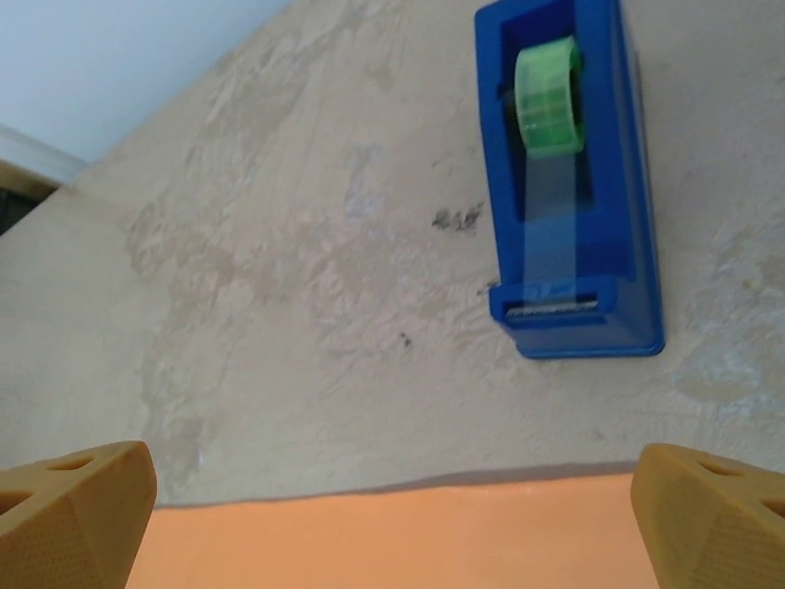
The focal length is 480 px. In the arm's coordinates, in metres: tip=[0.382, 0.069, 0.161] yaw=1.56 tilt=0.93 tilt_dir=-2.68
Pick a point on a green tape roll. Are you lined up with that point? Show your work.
Green tape roll: at (546, 68)
Going straight down, the gripper lands at: (571, 461)
Gap right in the picture ~ 0.027 m (measured in the arm's xy plane; from this camera angle, the point appears left of the landing spot)
Gap up in the picture ~ 0.135 m
Picture right, in the arm's axes = (cos(yaw), sin(yaw)) = (cos(1.56), sin(1.56)) = (0.011, 1.000)
Picture up, in the arm's axes = (-sin(yaw), cos(yaw)) = (-1.000, 0.011)
Move = gap right * picture right + gap up * picture up = 0.027 * (0.011, 1.000) + 0.135 * (-1.000, 0.011) = (-0.135, 0.028) m
Target = tip + move = (0.382, 0.069) + (-0.135, 0.028) = (0.247, 0.097) m
Distance to move = sqrt((-0.135)**2 + 0.028**2) = 0.138 m
Lined up (within 0.02 m)? 0.138 >= 0.02, so no
